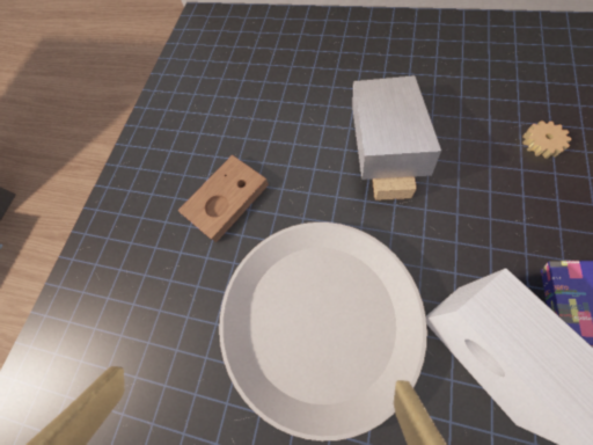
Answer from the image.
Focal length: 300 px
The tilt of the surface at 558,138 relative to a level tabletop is 1 degree.
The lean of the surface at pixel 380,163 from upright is 12 degrees.
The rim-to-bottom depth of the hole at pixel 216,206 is 0.9 centimeters.
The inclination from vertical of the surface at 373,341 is 90 degrees.
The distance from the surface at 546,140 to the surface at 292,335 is 43.5 centimeters.
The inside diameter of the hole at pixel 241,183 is 1.4 centimeters.
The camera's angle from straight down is 23 degrees.
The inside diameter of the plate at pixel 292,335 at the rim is 23.2 centimeters.
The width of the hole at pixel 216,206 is 3.6 centimeters.
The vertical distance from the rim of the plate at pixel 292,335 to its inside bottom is 2.1 centimeters.
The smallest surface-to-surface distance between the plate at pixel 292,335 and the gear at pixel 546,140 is 25.9 centimeters.
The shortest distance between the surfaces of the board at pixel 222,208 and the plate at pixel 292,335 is 6.1 centimeters.
